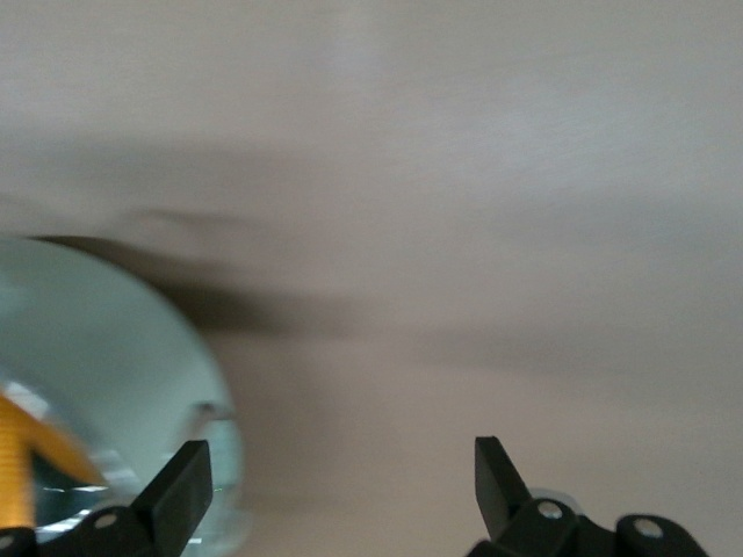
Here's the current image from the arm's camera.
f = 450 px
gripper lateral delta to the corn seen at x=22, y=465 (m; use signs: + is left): 0.172
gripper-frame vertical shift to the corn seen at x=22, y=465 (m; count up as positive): -0.045
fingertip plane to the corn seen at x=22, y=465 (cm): 6.5
